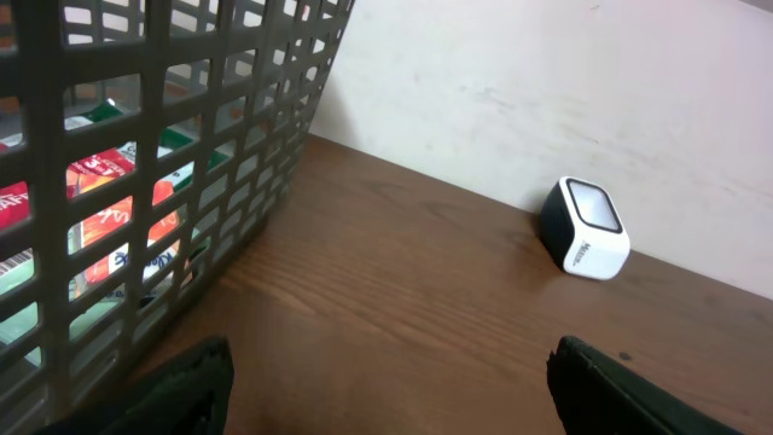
Seen from the camera, of the red packet and the scanner the further one is the scanner.
For the scanner, the width is 12.4 centimetres.
